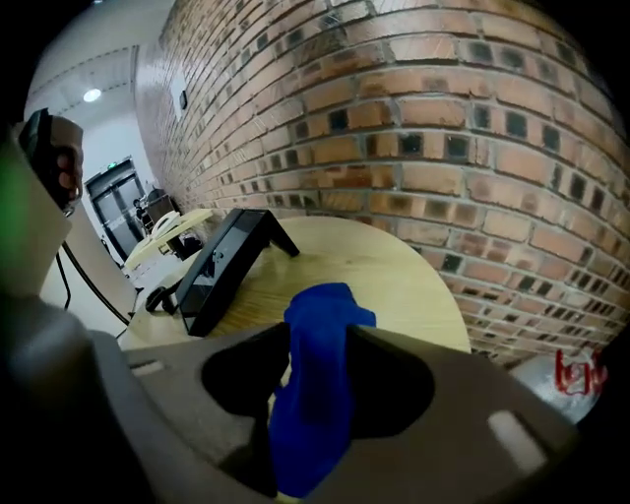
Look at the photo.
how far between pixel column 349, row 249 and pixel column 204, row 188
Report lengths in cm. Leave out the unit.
107.2
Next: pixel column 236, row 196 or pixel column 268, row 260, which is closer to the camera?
pixel column 268, row 260
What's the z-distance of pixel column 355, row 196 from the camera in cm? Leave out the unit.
33.1
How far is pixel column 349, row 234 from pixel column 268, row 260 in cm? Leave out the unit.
17.2
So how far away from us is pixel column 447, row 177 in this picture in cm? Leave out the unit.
20.0
